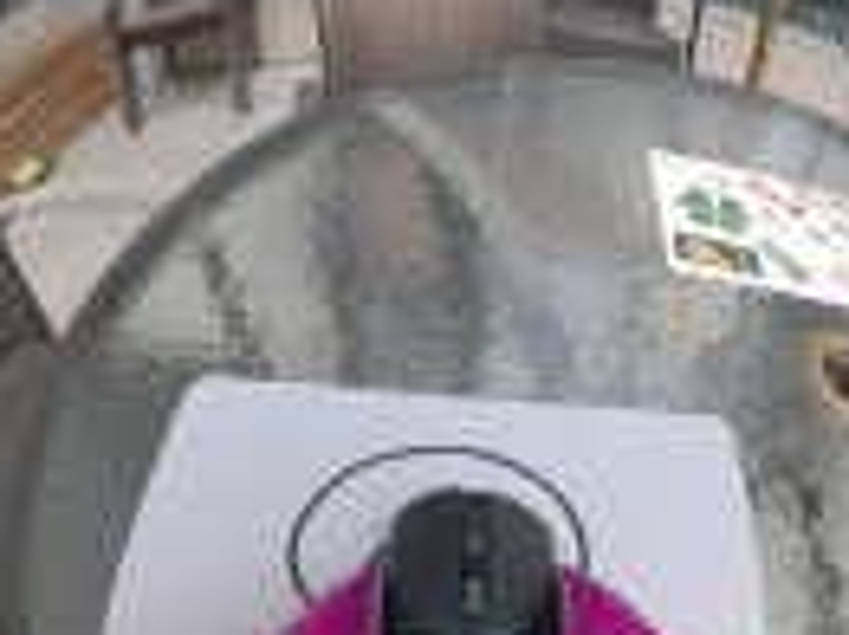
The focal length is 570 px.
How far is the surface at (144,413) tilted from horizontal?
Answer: about 0°
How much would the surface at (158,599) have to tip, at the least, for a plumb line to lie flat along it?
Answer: about 89°
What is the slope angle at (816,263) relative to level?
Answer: about 0°
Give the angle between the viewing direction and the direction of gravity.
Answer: about 44°
